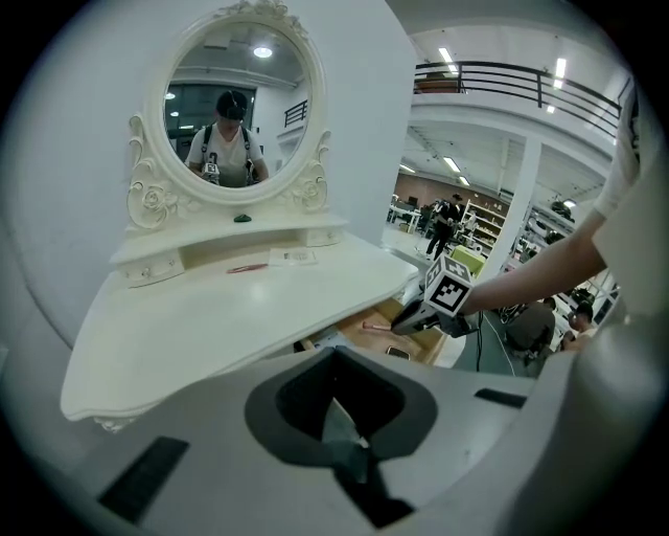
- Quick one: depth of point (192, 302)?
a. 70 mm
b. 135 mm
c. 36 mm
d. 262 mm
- d. 262 mm
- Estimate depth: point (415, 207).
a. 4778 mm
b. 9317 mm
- a. 4778 mm
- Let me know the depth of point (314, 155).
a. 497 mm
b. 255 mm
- a. 497 mm
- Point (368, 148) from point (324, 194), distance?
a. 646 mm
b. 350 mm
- b. 350 mm
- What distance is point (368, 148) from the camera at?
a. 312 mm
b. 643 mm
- b. 643 mm
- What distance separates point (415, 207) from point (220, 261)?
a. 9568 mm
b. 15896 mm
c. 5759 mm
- c. 5759 mm
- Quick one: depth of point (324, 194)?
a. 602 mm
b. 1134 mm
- a. 602 mm
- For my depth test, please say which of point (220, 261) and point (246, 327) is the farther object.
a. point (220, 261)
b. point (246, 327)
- a. point (220, 261)
